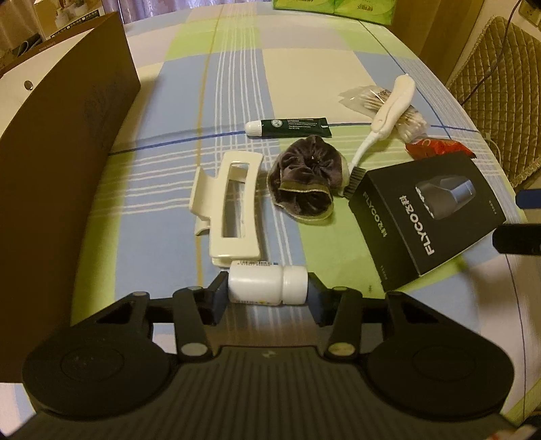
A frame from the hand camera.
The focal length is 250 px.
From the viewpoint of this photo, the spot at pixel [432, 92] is 28.1 centimeters away.
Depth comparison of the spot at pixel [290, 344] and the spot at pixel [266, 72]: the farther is the spot at pixel [266, 72].
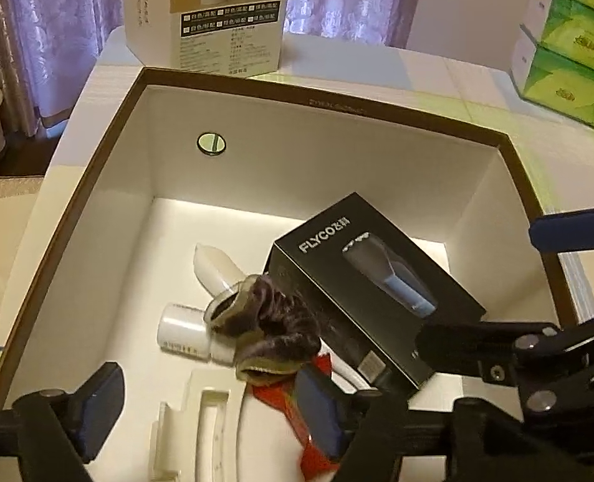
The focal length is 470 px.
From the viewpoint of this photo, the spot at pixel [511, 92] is 55.5 centimeters away.
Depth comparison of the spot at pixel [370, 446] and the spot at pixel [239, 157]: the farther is the spot at pixel [239, 157].
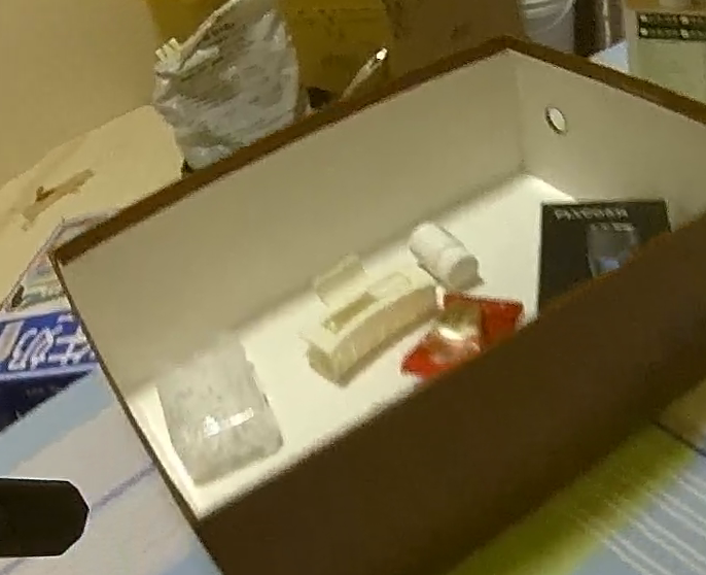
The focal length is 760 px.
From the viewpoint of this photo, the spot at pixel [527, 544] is 31.5 centimeters away.
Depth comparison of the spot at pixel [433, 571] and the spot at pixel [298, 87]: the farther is the spot at pixel [298, 87].
